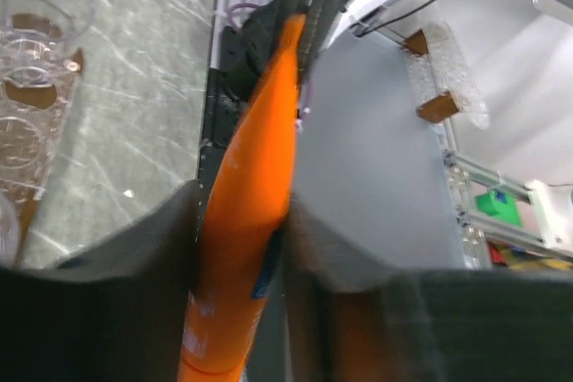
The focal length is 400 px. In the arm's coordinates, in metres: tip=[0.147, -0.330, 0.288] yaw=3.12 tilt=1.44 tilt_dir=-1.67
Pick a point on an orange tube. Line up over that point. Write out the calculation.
Orange tube: pixel (239, 243)
Where the gripper would land: (90, 300)
Gap right in the image ≈ -0.010 m (as if seen from straight overhead; perspective puts the point's pixel right of the landing spot)
Gap up in the image ≈ -0.027 m (as if seen from straight overhead; perspective puts the point's pixel above the landing spot)
Image right, in the arm's axes = (cos(yaw), sin(yaw)) = (cos(3.12), sin(3.12)) = (-1.000, 0.022)
Image up, in the arm's axes = (-sin(yaw), cos(yaw)) = (-0.022, -1.000)
Move = gap right × image right + gap up × image up = -0.010 × (-1.000, 0.022) + (-0.027) × (-0.022, -1.000) = (0.011, 0.027) m
Goal = tip + move = (0.147, -0.330) + (0.011, 0.027) = (0.158, -0.303) m
Length of the move = √(0.011² + 0.027²) = 0.029 m
Lined up to begin with (within 0.02 m)? 0.029 ≥ 0.02, so no
